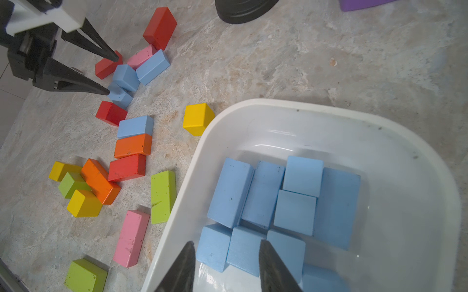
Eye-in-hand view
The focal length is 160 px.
[request] How far past the fingertips, in the pointing direction, is the green brick at (163, 180)? [inches] No need to be exact. Format: JSON
[reply] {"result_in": 5}
[request] For the green brick at (163, 180), what's the left/right correction for the gripper? [inches] No need to be exact. Format: JSON Positive means right.
[reply] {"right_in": -3}
[request] State the distance between the gripper fingertips and the pink block at (125, 256). [inches] No need to be exact. Format: JSON
[reply] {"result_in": 7}
[request] What's the approach distance from the fingertips to the blue block at (234, 180)? [inches] No need to be exact. Format: JSON
[reply] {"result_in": 3}
